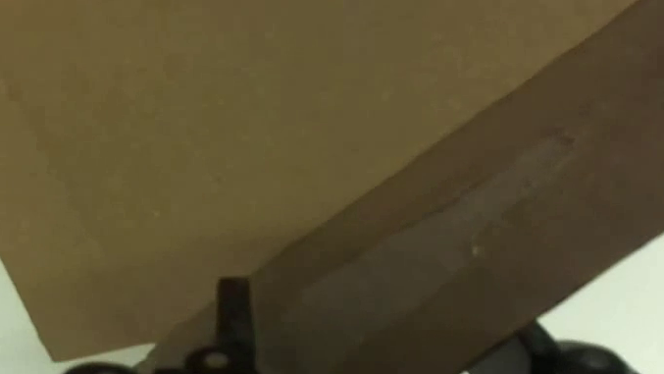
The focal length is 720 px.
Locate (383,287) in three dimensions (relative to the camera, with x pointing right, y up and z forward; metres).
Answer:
(0.011, -0.022, 0.160)

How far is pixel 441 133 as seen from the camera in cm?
20.2

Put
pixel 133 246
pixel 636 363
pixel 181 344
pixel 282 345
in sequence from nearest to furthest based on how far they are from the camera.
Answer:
1. pixel 282 345
2. pixel 181 344
3. pixel 133 246
4. pixel 636 363

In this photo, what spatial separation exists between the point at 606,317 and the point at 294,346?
0.735ft

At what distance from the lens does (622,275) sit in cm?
34.2

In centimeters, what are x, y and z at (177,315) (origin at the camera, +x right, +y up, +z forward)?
(-4.6, -3.8, 20.7)

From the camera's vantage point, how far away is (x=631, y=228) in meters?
0.146

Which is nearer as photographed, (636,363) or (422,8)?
(422,8)

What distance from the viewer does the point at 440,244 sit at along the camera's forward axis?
162mm

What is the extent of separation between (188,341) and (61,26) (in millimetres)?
110

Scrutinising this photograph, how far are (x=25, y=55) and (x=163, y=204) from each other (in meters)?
0.069

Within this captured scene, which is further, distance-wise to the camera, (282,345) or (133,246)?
(133,246)

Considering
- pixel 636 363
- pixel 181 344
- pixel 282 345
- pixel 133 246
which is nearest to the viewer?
pixel 282 345

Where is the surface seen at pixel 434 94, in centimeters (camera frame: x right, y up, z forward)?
(2.7, 2.5, 20.3)

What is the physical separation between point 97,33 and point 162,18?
0.072ft

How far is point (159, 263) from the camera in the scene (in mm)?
209

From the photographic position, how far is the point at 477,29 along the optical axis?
0.203m

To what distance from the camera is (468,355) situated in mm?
143

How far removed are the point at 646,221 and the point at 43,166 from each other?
0.165m

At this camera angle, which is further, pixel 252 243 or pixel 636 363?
pixel 636 363

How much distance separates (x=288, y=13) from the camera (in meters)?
0.212

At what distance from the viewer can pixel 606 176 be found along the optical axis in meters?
0.152

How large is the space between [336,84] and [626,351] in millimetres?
210
